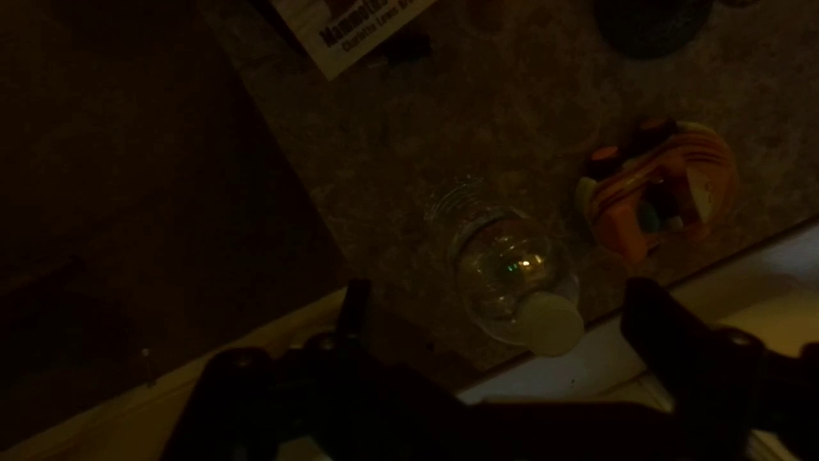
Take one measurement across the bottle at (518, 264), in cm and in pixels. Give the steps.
True size ≈ 5.8 cm
Endpoints: (459, 293), (559, 245)
Apparent size = √((559 - 459)² + (293 - 245)²) = 111 px
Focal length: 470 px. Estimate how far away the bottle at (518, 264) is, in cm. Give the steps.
Depth = focal length · true size / apparent size = 470 · 5.8 / 111 = 24.6 cm
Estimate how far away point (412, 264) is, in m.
0.39
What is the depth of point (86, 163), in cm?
84.6
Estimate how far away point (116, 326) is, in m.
0.95
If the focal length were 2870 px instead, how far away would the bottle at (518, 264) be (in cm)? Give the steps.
Depth = focal length · true size / apparent size = 2870 · 5.8 / 111 = 150.0 cm
